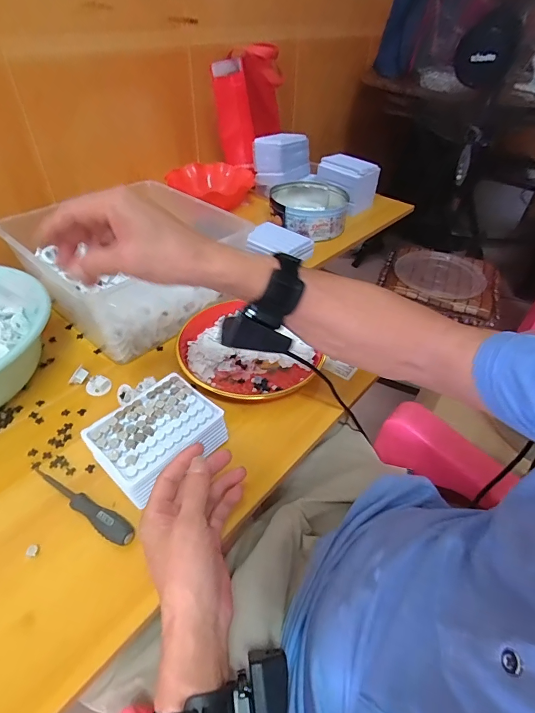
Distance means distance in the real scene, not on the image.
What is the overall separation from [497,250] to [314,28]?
1.254 metres

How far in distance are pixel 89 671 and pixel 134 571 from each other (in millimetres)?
77

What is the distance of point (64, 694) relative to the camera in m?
0.306

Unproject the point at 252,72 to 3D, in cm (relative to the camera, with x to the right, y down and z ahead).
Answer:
(-3.8, -71.6, 97.4)

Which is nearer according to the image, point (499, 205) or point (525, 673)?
point (525, 673)

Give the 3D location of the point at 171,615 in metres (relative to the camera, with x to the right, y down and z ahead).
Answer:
(-0.069, 0.187, 0.279)

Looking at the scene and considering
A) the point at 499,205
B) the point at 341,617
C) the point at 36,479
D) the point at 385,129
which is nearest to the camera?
the point at 341,617

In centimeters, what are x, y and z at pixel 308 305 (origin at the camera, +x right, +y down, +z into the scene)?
(3.8, -4.8, 36.3)

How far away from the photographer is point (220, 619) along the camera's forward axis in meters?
0.298

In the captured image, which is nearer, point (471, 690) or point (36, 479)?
point (471, 690)

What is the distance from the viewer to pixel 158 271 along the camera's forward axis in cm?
32.1

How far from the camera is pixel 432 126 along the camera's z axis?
1312mm

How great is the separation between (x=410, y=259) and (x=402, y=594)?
97.5cm

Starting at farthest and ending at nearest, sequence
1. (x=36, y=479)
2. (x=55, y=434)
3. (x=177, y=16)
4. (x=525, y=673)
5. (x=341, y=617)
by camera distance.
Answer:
(x=177, y=16) → (x=55, y=434) → (x=36, y=479) → (x=341, y=617) → (x=525, y=673)

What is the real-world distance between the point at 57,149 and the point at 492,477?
40.45 inches

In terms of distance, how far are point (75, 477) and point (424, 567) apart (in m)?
0.370

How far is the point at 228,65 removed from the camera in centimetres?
91.7

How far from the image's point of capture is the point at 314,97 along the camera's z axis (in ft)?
4.673

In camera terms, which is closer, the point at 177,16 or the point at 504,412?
the point at 504,412

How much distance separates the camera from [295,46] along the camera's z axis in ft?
4.028

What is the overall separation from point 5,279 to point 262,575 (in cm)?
55.6

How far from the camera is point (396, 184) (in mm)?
1635

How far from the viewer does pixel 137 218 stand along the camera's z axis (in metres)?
0.304
